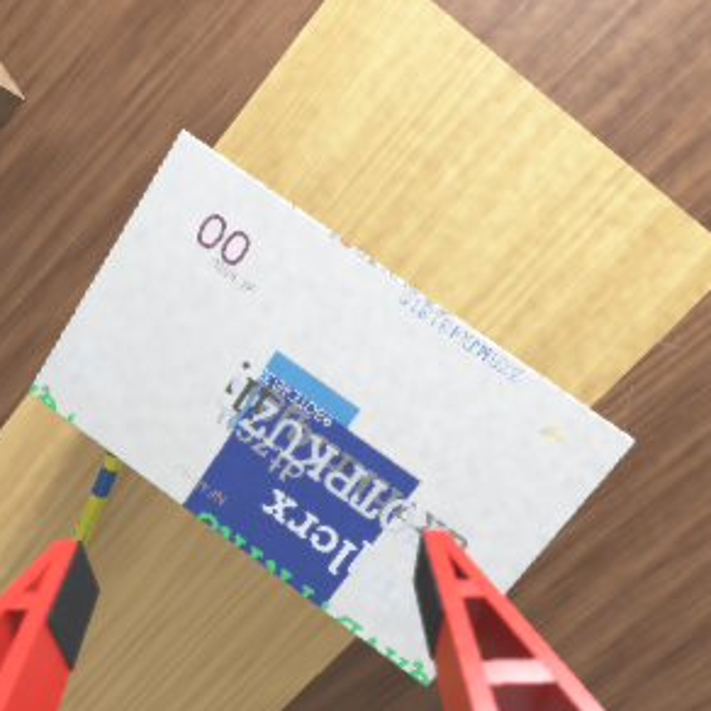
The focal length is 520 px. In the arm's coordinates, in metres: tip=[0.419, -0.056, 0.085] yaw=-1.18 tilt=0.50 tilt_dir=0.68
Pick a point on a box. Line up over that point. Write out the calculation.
Box: at (315, 402)
Where the gripper would land: (317, 435)
Offset right in the picture ≈ 0.000 m
Offset up in the picture ≈ 0.013 m
Picture right, in the arm's axes = (cos(yaw), sin(yaw)) = (cos(-1.18), sin(-1.18)) = (0.381, -0.925)
Picture up, in the arm's axes = (-sin(yaw), cos(yaw)) = (0.925, 0.381)
Move = offset right × picture right + offset up × picture up = 0.000 × (0.381, -0.925) + 0.013 × (0.925, 0.381) = (0.012, 0.005) m
New position = tip + move = (0.419, -0.056) + (0.012, 0.005) = (0.431, -0.051) m
Length of the move = √(0.012² + 0.005²) = 0.013 m
Lined up to begin with (within 0.02 m)? 0.013 < 0.02, so yes
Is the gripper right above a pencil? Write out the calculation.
Pencil: at (96, 497)
Where the gripper would land: (317, 435)
Offset right in the picture ≈ -0.139 m
Offset up in the picture ≈ -0.055 m
Picture right, in the arm's axes = (cos(yaw), sin(yaw)) = (cos(-1.18), sin(-1.18)) = (0.381, -0.925)
Picture up, in the arm's axes = (-sin(yaw), cos(yaw)) = (0.925, 0.381)
Move = offset right × picture right + offset up × picture up = -0.139 × (0.381, -0.925) + (-0.055) × (0.925, 0.381) = (-0.104, 0.108) m
New position = tip + move = (0.419, -0.056) + (-0.104, 0.108) = (0.315, 0.052) m
Length of the move = √((-0.104)² + 0.108²) = 0.150 m
Lined up (within 0.02 m)? 0.150 ≥ 0.02, so no
